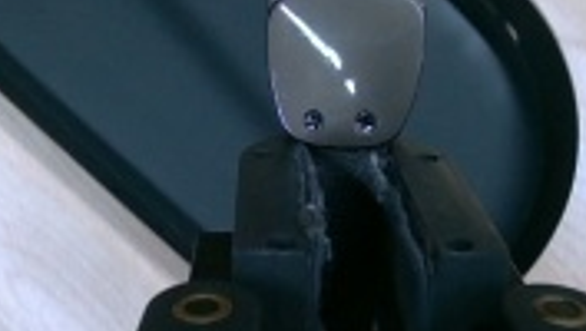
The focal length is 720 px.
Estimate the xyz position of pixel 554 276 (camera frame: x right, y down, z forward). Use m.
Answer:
(0.104, 0.044, 0.287)

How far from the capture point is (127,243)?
282mm

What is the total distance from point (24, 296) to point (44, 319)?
0.47 inches

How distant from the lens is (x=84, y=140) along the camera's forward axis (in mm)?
282

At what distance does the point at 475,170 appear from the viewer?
0.945 feet

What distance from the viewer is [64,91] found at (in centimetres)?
28.4

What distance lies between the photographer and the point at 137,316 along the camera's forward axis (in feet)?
0.921

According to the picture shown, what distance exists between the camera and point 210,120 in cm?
28.5

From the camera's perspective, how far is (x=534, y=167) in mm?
287

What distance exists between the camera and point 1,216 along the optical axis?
282 millimetres

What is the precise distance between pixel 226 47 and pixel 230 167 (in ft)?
0.155

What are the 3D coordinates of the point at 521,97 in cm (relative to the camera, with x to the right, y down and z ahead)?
(9.1, -2.7, 28.9)

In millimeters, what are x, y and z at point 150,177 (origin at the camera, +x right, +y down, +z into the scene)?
(-56, 5, 284)

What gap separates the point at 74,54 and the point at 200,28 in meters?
0.051

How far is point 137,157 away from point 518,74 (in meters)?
0.155

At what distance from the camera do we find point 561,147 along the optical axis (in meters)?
0.270

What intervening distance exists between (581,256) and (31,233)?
0.218 meters
